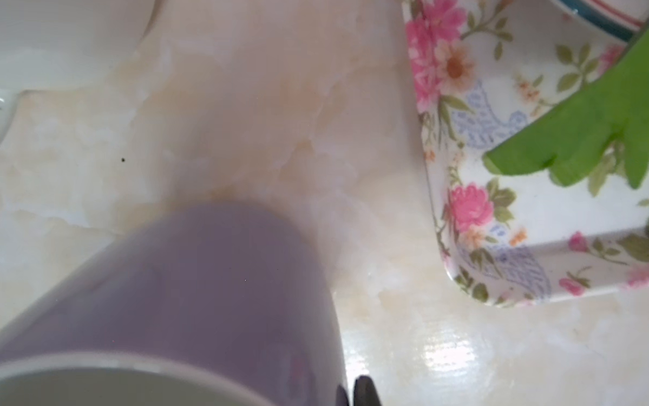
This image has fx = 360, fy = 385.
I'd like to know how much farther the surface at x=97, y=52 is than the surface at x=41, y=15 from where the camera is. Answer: 1.2 inches.
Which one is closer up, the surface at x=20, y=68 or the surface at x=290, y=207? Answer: The surface at x=20, y=68.
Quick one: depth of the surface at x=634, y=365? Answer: 5.8 inches.
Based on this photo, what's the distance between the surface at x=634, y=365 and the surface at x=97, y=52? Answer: 9.3 inches.
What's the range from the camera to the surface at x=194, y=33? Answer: 5.4 inches.
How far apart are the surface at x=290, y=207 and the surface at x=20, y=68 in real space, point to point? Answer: 3.6 inches.
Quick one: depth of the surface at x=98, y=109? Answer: 5.8 inches.
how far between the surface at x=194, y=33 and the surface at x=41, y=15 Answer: 1.9 inches.
